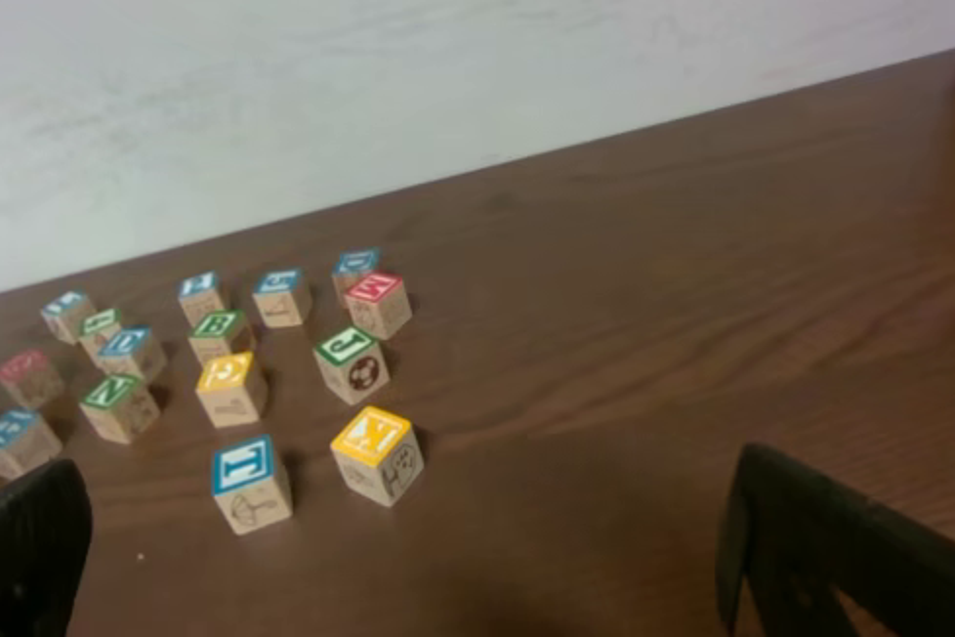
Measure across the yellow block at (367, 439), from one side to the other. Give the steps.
Actual span ≈ 2.7 cm
Edge pixels: (354, 456), (389, 414)
Span in pixels = √((389 − 354)² + (456 − 414)²) = 55 px
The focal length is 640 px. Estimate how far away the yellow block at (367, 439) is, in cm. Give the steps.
Distance = focal length × actual span / span in pixels = 640 × 2.7 / 55 = 31.4 cm
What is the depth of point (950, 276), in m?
0.34
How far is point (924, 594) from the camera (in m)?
0.06
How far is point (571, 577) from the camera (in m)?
0.25
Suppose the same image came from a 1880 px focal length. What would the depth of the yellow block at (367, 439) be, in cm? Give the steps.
Distance = focal length × actual span / span in pixels = 1880 × 2.7 / 55 = 92.3 cm
